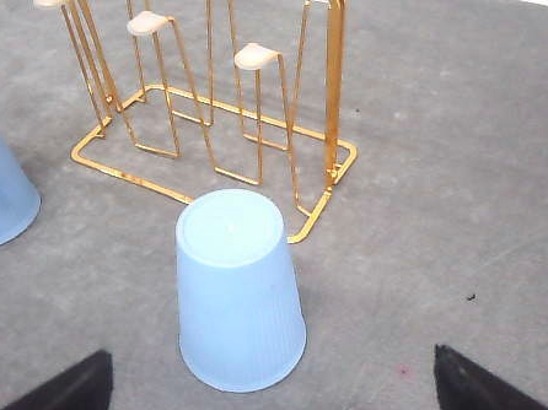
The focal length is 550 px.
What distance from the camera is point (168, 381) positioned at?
341mm

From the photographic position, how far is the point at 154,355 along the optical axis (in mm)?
354

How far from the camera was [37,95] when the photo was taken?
563 mm

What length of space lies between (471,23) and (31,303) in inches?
21.19

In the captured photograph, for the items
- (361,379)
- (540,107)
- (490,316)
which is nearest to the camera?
(361,379)

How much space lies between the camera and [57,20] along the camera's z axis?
66.9 cm

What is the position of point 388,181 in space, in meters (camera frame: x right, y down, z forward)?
(0.096, -0.020, 0.464)

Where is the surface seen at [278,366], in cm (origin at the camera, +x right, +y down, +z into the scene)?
(0.3, 9.8, 33.2)

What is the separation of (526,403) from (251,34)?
0.59m

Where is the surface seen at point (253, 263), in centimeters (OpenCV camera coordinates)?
(-1.0, 2.9, 27.3)

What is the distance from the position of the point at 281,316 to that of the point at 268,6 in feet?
1.57

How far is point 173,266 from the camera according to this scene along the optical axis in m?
0.41

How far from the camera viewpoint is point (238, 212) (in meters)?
0.29

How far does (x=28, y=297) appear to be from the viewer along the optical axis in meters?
0.39

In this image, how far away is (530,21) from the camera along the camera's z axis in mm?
639

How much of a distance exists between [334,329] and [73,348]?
0.17 meters

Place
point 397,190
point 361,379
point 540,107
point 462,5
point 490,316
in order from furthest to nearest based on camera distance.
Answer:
point 462,5, point 540,107, point 397,190, point 490,316, point 361,379

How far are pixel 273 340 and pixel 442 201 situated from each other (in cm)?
20.5

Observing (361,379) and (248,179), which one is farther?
(248,179)

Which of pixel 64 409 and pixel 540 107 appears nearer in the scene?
pixel 64 409

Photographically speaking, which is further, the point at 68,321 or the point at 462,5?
the point at 462,5

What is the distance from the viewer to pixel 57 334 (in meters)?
0.37

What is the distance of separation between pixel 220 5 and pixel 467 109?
12.94 inches
